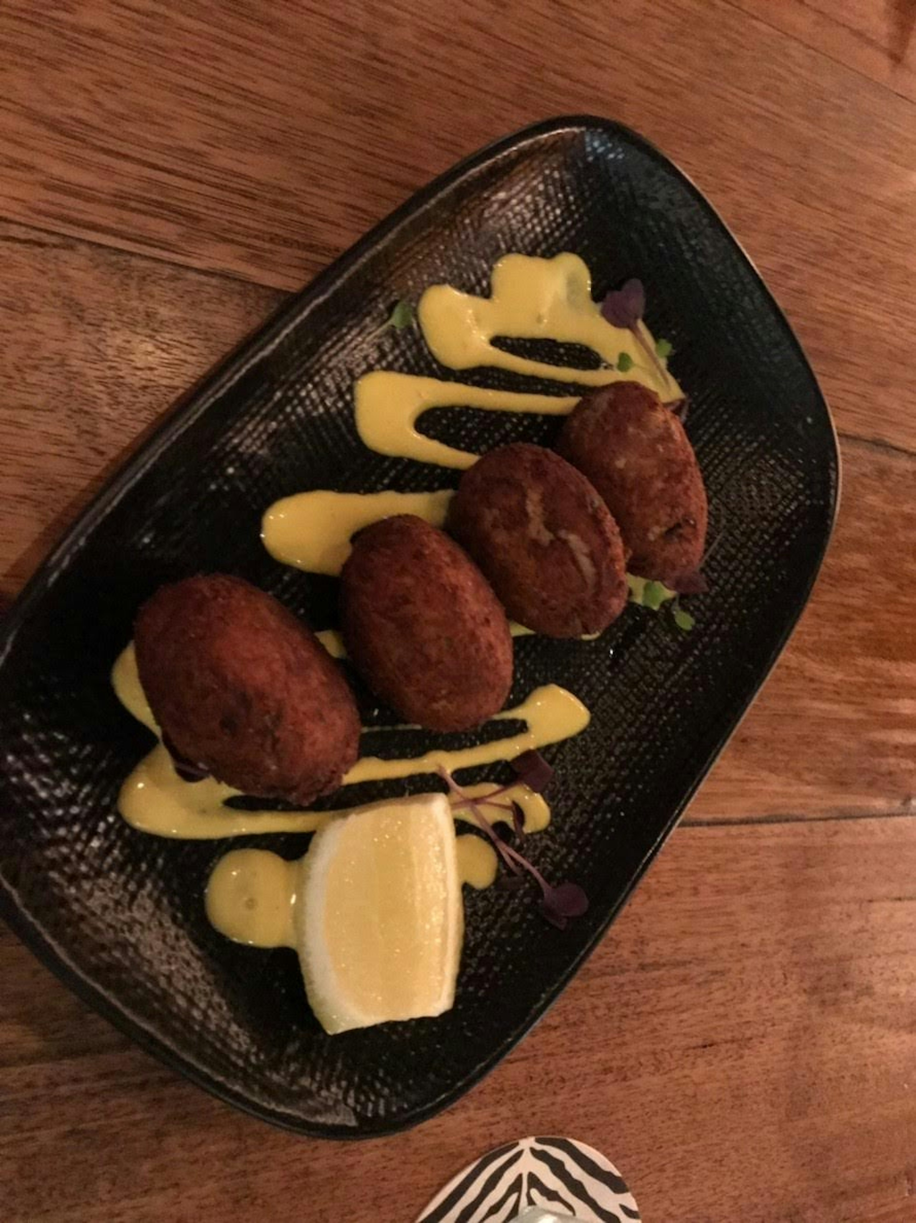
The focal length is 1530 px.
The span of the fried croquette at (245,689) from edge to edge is 0.040 m.
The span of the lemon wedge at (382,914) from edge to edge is 0.040 m.
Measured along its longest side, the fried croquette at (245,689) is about 0.059 m.
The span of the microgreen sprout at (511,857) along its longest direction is 0.052 m.
